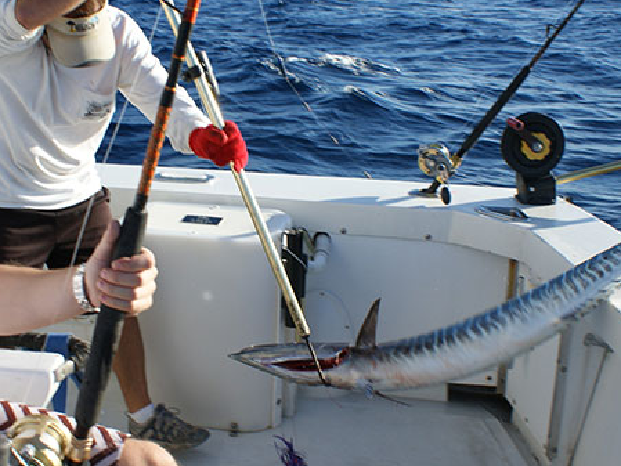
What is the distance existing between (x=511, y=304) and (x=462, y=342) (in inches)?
6.3

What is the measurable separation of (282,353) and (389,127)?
15.8 feet

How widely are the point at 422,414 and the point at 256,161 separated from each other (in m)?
3.01

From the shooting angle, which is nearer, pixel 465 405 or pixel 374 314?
pixel 374 314

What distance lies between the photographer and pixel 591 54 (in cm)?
988

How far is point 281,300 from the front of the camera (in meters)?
2.49

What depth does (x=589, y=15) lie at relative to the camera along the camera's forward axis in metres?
13.2

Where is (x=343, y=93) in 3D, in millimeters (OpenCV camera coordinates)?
(310, -1313, 6867)

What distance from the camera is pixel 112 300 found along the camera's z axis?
1293mm

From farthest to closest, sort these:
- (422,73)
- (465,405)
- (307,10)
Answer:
(307,10), (422,73), (465,405)

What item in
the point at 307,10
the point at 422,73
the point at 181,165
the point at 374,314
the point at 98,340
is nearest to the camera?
the point at 98,340

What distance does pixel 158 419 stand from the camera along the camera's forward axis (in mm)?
2399

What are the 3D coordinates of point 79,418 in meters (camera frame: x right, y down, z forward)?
(-0.43, 0.34, 1.34)

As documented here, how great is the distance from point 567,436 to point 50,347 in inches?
63.1

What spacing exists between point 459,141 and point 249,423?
3681mm

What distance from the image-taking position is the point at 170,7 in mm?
1785

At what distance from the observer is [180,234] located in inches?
94.4

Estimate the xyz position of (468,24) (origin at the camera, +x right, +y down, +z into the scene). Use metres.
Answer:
(2.44, -3.24, 11.40)

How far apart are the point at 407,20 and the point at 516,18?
200 centimetres

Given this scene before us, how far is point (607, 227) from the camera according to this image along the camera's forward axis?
2490 millimetres

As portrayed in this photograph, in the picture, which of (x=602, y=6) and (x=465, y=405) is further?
(x=602, y=6)

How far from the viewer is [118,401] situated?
2761 millimetres

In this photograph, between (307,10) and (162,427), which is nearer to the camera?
(162,427)
